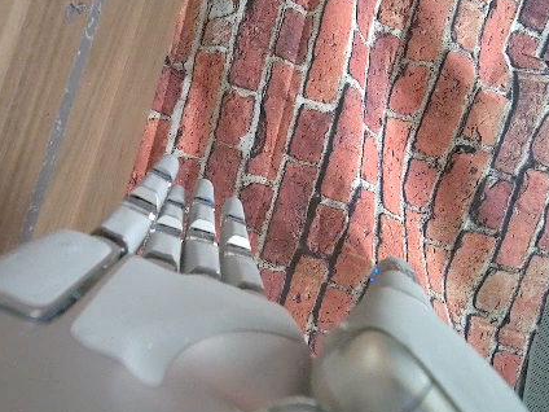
Let me know the depth of the surface at (398,96).
(A) 34.8 centimeters (B) 110.4 centimeters (C) 19.6 centimeters (D) 62.0 centimeters
(D)
Could you estimate how far the surface at (157,73) is from the camera?
(A) 46.1 centimeters (B) 84.1 centimeters (C) 13.9 centimeters (D) 25.3 centimeters
(A)
Find the depth of the surface at (87,1).
(A) 68.2 centimeters (B) 21.3 centimeters (C) 38.2 centimeters (D) 122.0 centimeters
(B)
Which one is deeper in the image, the surface at (297,245) or the surface at (534,44)?
(A) the surface at (297,245) (B) the surface at (534,44)
(B)
Given 100 centimeters, is the surface at (408,220) nearer the camera than that?
(A) Yes (B) No
(A)
the depth at the surface at (352,131)?
(A) 53.7 centimeters (B) 30.7 centimeters (C) 17.5 centimeters (D) 94.0 centimeters
(A)
